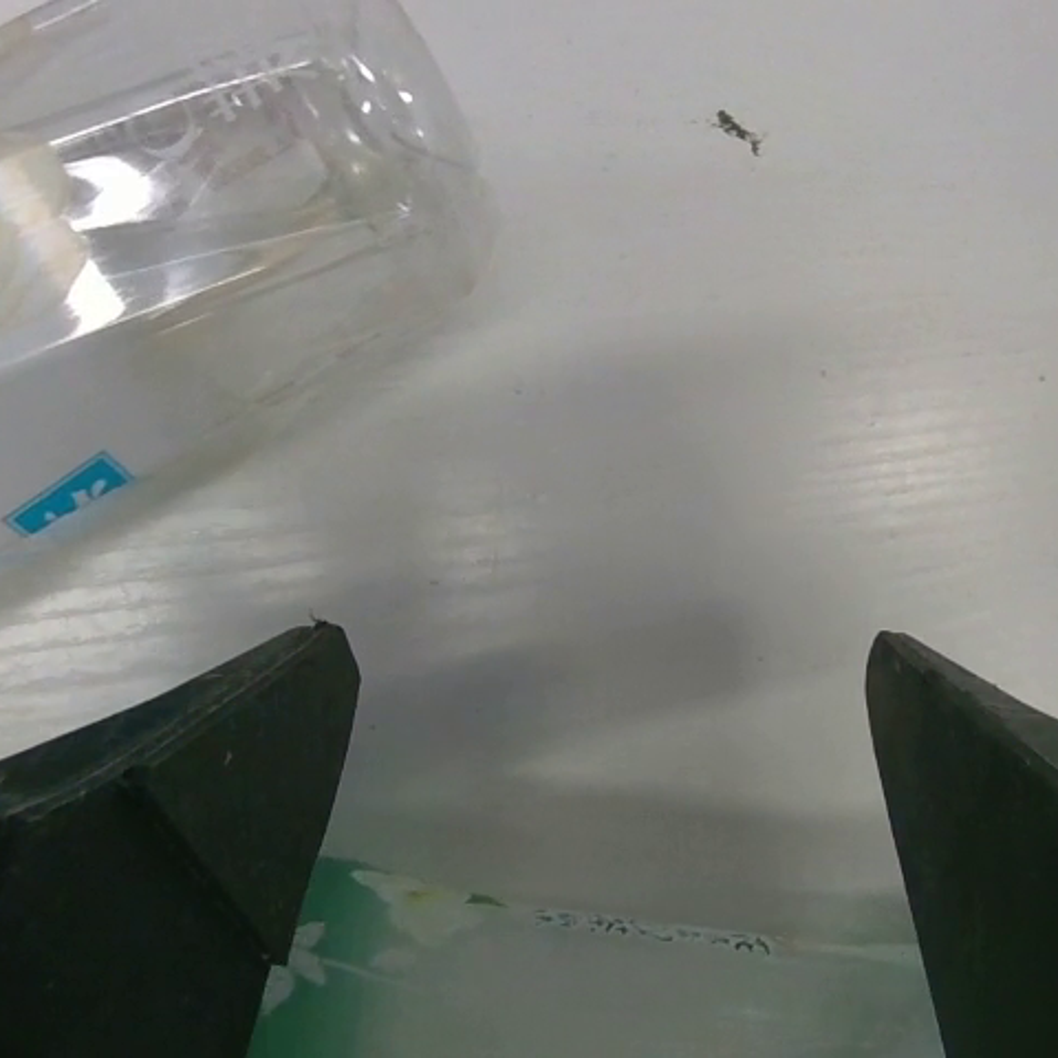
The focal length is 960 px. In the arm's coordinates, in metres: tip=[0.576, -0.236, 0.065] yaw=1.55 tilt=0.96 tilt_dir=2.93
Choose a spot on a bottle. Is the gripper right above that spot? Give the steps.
Bottle: pixel (49, 258)
Spot straight below the gripper: (552, 629)
Error right in the picture ~ -0.075 m
Error up in the picture ~ 0.049 m
Picture right, in the arm's axes = (cos(yaw), sin(yaw)) = (cos(1.55), sin(1.55)) = (0.021, 1.000)
Picture up, in the arm's axes = (-sin(yaw), cos(yaw)) = (-1.000, 0.021)
Move = error right * picture right + error up * picture up = -0.075 * (0.021, 1.000) + 0.049 * (-1.000, 0.021) = (-0.051, -0.074) m
Goal = tip + move = (0.576, -0.236) + (-0.051, -0.074) = (0.525, -0.310) m
Length of the move = sqrt((-0.051)**2 + (-0.074)**2) = 0.090 m
Lined up (within 0.02 m)? 0.090 >= 0.02, so no
